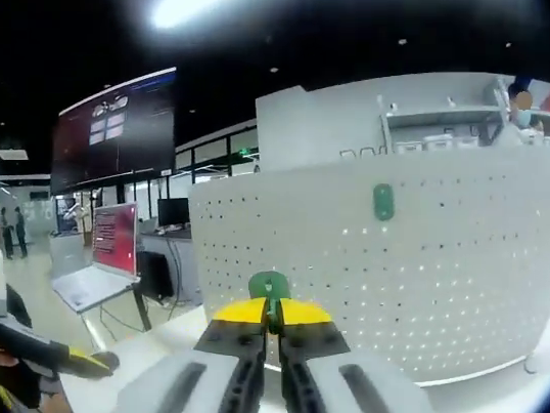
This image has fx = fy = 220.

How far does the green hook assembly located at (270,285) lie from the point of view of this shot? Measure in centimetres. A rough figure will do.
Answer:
Approximately 13 centimeters
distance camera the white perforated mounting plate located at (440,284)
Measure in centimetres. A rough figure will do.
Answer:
Approximately 20 centimeters
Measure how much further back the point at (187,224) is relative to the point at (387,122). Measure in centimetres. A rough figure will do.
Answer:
Approximately 94 centimeters
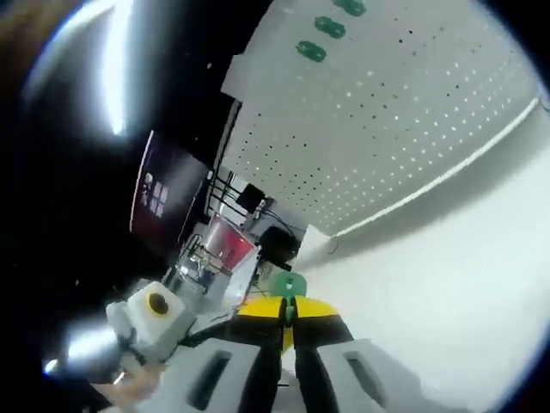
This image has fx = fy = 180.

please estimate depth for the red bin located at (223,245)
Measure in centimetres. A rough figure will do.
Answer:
Approximately 83 centimeters
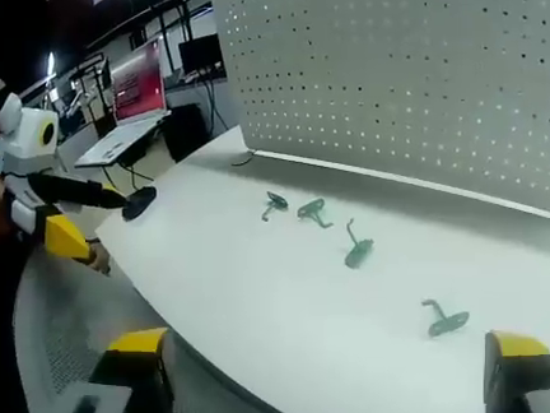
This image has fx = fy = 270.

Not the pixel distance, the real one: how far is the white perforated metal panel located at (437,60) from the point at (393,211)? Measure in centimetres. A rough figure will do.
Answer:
Approximately 22 centimeters
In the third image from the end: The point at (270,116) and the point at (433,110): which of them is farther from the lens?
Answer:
The point at (270,116)
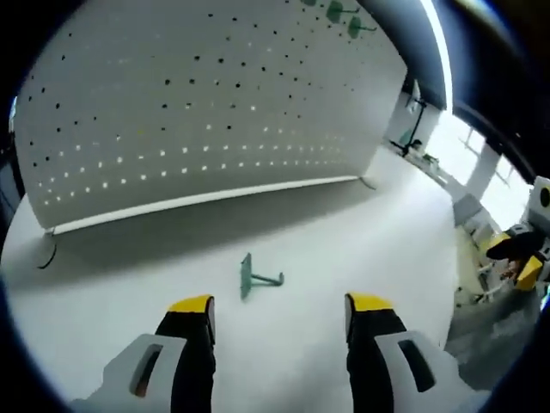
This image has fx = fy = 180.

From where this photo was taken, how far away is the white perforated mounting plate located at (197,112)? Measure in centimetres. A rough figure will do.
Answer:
Approximately 16 centimeters
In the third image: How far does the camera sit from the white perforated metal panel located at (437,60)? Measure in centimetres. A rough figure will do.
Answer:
Approximately 26 centimeters
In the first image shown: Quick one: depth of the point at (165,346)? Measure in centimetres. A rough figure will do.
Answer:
Approximately 39 centimeters
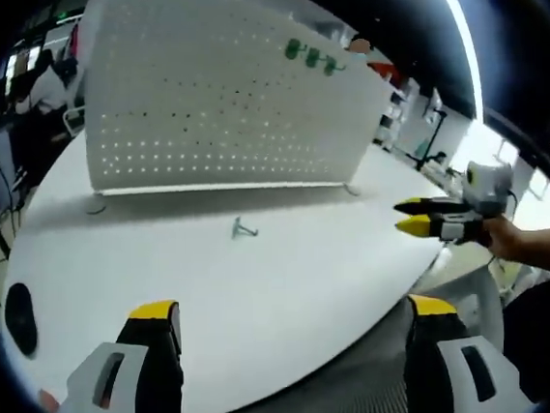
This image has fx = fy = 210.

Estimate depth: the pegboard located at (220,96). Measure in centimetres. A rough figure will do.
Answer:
Approximately 31 centimeters
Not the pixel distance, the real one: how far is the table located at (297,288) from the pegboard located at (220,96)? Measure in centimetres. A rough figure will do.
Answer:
Approximately 33 centimeters
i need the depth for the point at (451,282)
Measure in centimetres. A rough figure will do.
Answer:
Approximately 23 centimeters
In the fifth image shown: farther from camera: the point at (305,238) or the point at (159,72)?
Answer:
The point at (305,238)
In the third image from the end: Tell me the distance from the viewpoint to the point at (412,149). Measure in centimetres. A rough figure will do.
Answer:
Approximately 36 centimeters
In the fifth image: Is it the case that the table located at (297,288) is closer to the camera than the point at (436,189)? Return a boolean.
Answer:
True
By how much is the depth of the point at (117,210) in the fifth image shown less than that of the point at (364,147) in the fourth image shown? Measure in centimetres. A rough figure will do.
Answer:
11 centimeters
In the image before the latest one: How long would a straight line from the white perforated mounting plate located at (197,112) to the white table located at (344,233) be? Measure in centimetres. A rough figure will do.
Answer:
Approximately 25 centimeters
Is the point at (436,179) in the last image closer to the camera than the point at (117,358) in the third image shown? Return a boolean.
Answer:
False
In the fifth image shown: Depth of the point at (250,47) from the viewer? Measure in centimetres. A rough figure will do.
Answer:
Approximately 27 centimeters
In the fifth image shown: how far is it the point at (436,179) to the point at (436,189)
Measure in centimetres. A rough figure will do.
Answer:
Approximately 168 centimeters
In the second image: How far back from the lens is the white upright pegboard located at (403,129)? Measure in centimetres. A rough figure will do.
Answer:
Approximately 22 centimeters
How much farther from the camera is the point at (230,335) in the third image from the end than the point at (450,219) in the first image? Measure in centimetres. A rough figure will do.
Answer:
7 centimeters
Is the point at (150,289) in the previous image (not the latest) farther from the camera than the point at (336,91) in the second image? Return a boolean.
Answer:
False
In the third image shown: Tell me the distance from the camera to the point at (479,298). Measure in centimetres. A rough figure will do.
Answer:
Approximately 21 centimeters
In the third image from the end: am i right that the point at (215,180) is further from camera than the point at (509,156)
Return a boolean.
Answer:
True
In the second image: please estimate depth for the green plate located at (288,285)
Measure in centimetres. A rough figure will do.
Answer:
Approximately 13 centimeters
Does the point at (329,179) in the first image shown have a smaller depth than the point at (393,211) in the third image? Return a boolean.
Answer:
True
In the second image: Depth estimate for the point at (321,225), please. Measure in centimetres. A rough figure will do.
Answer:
Approximately 49 centimeters
